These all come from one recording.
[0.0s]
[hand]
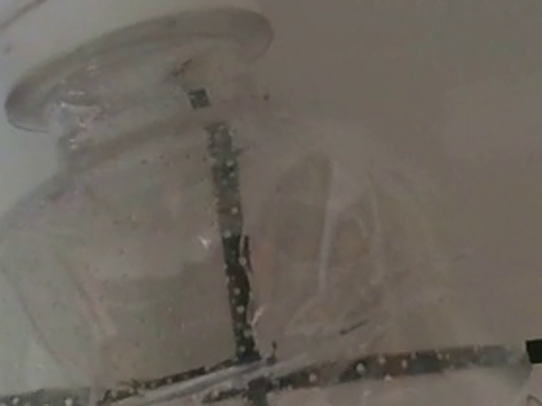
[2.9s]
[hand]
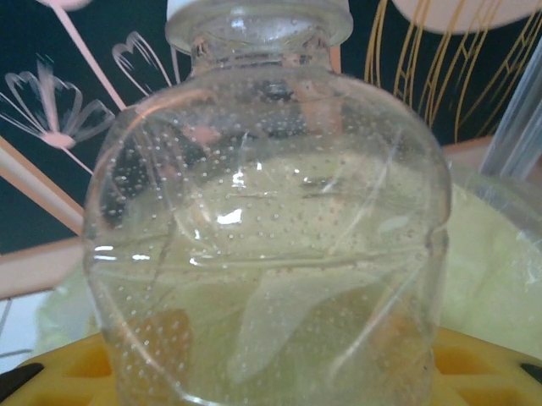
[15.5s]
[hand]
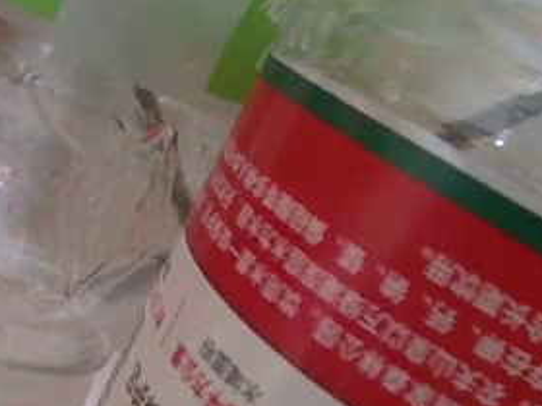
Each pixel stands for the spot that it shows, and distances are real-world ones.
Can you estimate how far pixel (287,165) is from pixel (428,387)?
about 2.1 cm
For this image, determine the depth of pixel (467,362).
about 5.3 cm
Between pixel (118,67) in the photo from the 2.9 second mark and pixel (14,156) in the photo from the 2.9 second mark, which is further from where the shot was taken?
pixel (14,156) in the photo from the 2.9 second mark
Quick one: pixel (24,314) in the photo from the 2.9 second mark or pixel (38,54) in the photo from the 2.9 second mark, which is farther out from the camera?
pixel (24,314) in the photo from the 2.9 second mark
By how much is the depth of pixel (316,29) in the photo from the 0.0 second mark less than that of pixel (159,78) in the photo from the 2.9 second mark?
19.6 cm
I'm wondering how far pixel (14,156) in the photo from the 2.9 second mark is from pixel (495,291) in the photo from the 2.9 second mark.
about 45.7 cm
